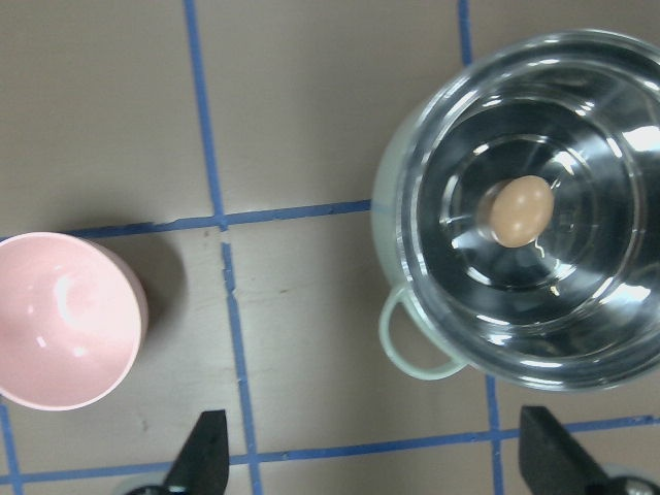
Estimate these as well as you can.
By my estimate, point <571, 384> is 0.341 m from the camera.
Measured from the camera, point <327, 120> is 0.446 m away.
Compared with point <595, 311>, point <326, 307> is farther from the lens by 0.068 m.
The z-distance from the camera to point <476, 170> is 0.409 m.
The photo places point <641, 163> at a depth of 0.391 m.
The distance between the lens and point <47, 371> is 0.427 m.
